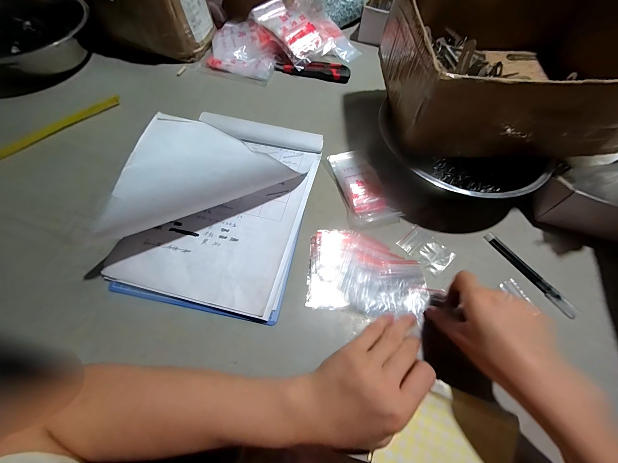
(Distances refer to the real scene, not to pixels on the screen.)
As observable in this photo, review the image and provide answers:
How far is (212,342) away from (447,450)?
26.4 cm

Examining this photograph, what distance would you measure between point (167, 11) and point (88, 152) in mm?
287

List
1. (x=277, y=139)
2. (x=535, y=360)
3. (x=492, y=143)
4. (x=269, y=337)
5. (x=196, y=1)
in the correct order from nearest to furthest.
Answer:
(x=535, y=360) < (x=269, y=337) < (x=492, y=143) < (x=277, y=139) < (x=196, y=1)

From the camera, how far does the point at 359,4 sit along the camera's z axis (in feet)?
2.065

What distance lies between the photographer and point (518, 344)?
0.766ft

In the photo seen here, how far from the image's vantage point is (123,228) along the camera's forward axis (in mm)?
298

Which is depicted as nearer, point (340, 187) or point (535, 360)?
point (535, 360)

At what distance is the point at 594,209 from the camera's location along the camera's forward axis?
41.3 centimetres

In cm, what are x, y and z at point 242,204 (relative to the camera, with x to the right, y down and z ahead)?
(-9.6, -3.9, 39.5)

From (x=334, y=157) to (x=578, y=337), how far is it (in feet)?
1.328

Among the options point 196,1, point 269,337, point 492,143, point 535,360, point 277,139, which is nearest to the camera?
point 535,360

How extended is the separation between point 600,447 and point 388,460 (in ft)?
0.530

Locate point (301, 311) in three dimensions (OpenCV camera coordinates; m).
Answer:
(-0.009, 0.098, 0.330)

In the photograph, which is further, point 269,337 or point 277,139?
point 277,139

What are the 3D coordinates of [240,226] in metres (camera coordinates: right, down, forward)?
(-0.096, -0.007, 0.378)

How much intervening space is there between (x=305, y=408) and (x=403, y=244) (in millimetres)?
242

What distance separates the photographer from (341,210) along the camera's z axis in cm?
40.8

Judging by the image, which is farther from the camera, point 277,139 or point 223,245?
point 277,139

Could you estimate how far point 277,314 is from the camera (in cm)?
32.7

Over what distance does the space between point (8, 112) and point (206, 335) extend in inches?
21.60

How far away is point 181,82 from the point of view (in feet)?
1.777

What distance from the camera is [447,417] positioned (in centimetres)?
27.4

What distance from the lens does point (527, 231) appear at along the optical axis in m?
0.406
